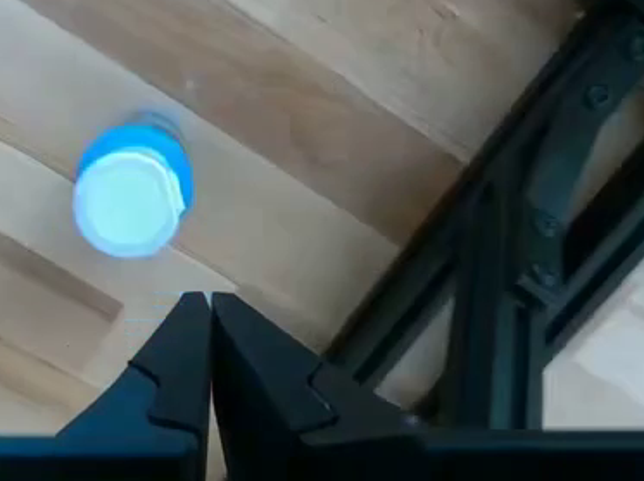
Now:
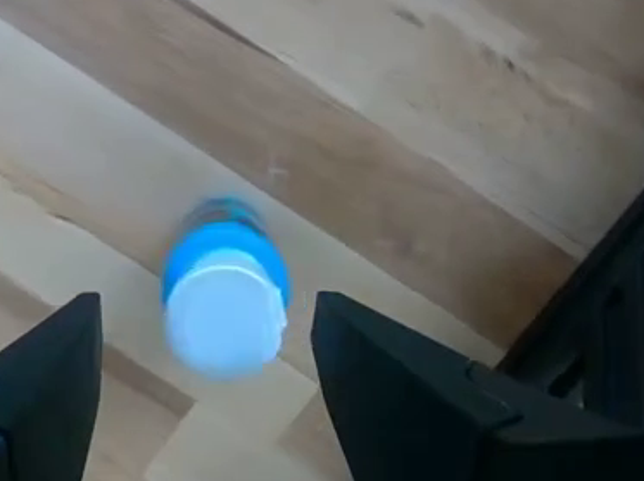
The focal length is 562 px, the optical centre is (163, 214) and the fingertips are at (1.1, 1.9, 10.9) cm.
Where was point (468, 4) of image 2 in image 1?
out of view
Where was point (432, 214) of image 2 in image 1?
[336, 123]
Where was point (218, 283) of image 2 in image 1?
[121, 168]
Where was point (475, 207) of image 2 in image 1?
[375, 116]
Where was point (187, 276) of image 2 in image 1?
[92, 166]
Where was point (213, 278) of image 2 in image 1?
[116, 165]
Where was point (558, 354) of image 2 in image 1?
[442, 247]
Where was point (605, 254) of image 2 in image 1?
[484, 157]
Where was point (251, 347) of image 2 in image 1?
[149, 221]
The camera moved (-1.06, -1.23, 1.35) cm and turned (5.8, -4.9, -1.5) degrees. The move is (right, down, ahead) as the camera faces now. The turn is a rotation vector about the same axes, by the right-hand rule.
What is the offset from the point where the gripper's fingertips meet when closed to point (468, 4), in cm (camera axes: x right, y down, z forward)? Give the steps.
Match in image 1: out of view, so can't triangulate
Depth by eye: about 19.9 cm
Right of the camera: about 11.0 cm
Down from the camera: about -7.6 cm
From the fingertips = (right, down, depth) - fingertips = (11.0, -7.6, 19.9) - (1.1, 1.9, 10.9) = (9.9, -9.5, 9.0) cm
Would the fingertips close on that exact spot? no
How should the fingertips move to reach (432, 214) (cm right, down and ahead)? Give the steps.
Match in image 1: (336, 123)
Lens distortion: small
Without the rotation = (336, 123) rotated by (-5.8, 4.9, 1.5) degrees = (390, 184)
Disparity in x = 390 - 432 = -42 px
Pixels from centre = 390 - 163 = 227 px
Depth = (focal length * move right - pixels from centre * move ahead) / disparity = (562 * (-1.06) - 227 * 1.35) / (-42) = (-595.72 - 306.45) / (-42) = -902.17 / (-42) = 21.5 cm
Right of the camera = (x - centre x) * depth / focal length = (432 - 163) * 21.5 / 562 = 10.3 cm
Down from the camera = (y - centre y) * depth / focal length = (214 - 214) * 21.5 / 562 = 0.0 cm
From the fingertips = (right, down, depth) - fingertips = (10.3, 0.0, 21.5) - (1.1, 1.9, 10.9) = (9.2, -1.9, 10.6) cm
Would the fingertips close on that exact spot? no
